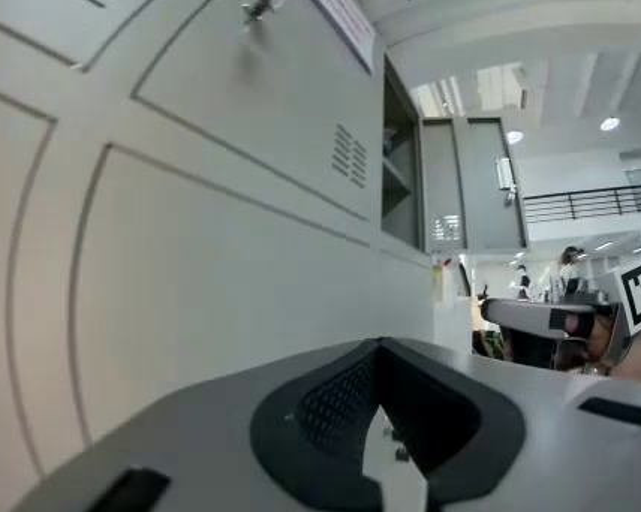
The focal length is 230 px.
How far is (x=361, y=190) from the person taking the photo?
275mm

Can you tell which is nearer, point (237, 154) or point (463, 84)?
point (237, 154)

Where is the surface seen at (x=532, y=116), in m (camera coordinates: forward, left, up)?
(2.947, -4.409, 3.003)

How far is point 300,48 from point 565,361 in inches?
17.37

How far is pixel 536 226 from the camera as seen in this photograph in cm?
400.3

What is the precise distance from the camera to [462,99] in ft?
11.54

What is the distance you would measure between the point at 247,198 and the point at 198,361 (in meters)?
0.11

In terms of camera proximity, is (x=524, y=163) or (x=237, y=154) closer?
(x=237, y=154)

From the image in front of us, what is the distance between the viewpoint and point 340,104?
0.24m

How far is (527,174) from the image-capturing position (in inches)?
158.28

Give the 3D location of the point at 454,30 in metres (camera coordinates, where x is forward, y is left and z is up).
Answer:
(0.803, -0.719, 1.345)

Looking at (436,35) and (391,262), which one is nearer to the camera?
(391,262)

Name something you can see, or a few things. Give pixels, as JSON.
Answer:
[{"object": "paper notice", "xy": [336, 3]}]

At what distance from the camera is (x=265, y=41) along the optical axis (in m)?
0.16

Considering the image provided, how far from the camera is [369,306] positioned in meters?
0.28

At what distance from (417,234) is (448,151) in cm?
25.2

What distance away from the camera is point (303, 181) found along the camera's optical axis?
0.20 metres

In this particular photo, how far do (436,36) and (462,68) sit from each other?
0.852 feet
